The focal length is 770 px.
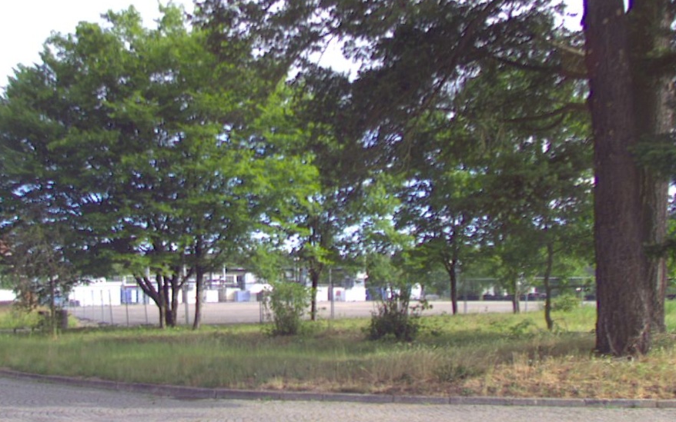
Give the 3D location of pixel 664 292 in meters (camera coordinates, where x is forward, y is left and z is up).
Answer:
(16.23, -6.21, -1.58)

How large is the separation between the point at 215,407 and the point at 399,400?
2826 mm

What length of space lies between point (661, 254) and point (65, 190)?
57.3 feet

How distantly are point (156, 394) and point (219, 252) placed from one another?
1209 cm

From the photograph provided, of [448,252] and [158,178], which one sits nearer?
[158,178]

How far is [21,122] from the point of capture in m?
23.6

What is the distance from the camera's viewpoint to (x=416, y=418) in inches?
406

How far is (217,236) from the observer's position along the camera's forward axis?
91.5ft

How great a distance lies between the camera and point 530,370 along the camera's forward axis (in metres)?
12.7

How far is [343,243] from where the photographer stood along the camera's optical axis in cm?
3326

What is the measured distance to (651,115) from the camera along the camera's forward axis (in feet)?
54.7

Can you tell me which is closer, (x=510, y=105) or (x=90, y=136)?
(x=510, y=105)

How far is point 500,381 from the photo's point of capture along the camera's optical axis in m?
12.1

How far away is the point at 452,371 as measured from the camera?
40.3ft

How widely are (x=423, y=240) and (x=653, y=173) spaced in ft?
75.5

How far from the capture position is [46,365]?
15.8 metres

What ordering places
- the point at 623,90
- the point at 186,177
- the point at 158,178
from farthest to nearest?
1. the point at 186,177
2. the point at 158,178
3. the point at 623,90

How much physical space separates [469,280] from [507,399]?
75.6 ft

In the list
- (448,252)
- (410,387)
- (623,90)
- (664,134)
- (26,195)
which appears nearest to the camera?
(410,387)

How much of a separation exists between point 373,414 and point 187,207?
15.9 metres

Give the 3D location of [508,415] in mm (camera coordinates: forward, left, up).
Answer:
(10600, -2218, -2660)

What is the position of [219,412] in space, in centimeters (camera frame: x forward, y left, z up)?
(1066, 167, -278)
